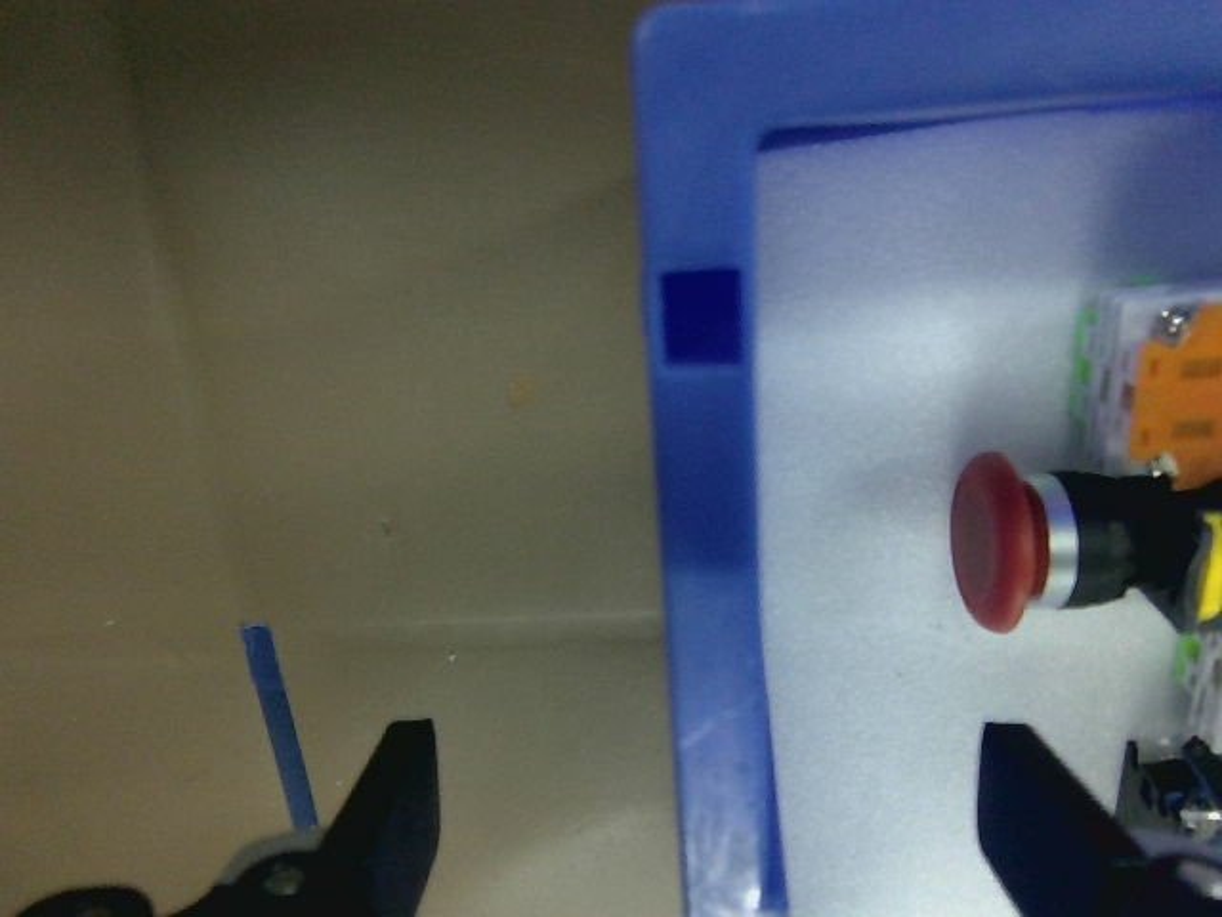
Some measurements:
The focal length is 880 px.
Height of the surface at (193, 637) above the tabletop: 0 centimeters
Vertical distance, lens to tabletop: 23 centimeters
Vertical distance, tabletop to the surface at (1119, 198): 3 centimeters
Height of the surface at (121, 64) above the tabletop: 0 centimeters
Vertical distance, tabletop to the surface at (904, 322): 3 centimeters
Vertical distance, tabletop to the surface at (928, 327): 3 centimeters
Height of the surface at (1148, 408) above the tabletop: 6 centimeters
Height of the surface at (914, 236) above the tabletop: 3 centimeters
